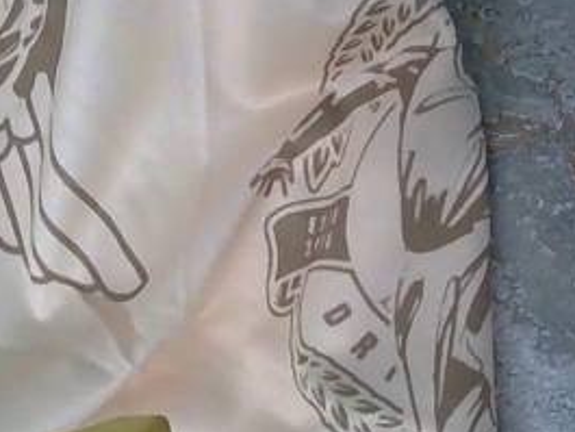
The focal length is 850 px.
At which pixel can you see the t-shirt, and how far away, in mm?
[118, 44], 197 mm

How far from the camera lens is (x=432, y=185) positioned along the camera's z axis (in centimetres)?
18.1

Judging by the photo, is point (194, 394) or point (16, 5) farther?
point (16, 5)

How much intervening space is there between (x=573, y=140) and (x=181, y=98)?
9.0 centimetres

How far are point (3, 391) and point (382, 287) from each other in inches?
3.63

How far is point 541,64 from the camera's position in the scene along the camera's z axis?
0.18 m

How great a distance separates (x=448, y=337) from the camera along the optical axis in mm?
180

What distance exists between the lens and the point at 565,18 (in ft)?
0.60

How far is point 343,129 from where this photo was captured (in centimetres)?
18.8

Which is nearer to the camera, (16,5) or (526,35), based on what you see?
(526,35)

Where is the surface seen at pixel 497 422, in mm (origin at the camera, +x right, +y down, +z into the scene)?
(47, 46, 190)

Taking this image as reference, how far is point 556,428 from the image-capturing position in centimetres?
18.4

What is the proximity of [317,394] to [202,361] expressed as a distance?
3.0cm

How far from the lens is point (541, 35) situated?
7.24 inches

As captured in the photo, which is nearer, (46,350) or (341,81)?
(341,81)

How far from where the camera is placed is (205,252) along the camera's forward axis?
0.20m

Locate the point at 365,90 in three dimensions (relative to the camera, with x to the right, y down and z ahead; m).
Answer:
(0.017, -0.028, 0.185)

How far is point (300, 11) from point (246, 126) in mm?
31
